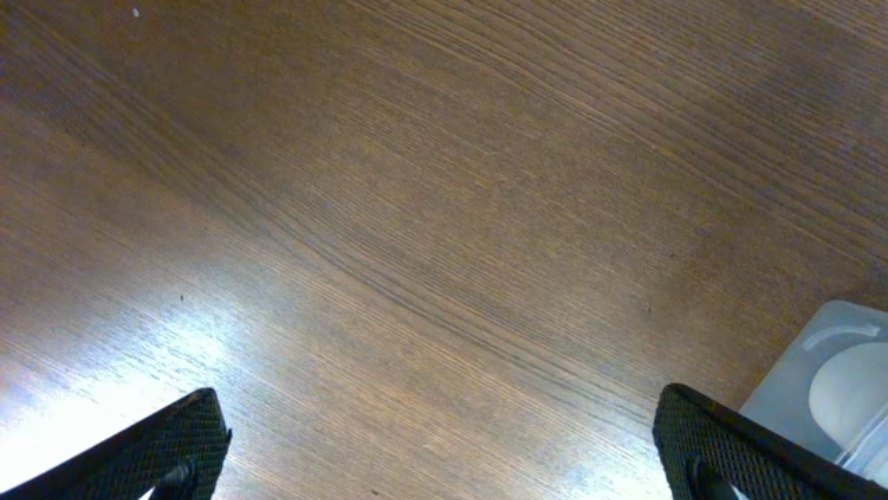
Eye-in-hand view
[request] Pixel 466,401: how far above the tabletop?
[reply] Roughly 0.0in.
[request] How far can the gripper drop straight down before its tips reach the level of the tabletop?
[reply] Roughly 8.3in.
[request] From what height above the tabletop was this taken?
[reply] Roughly 11.7in.
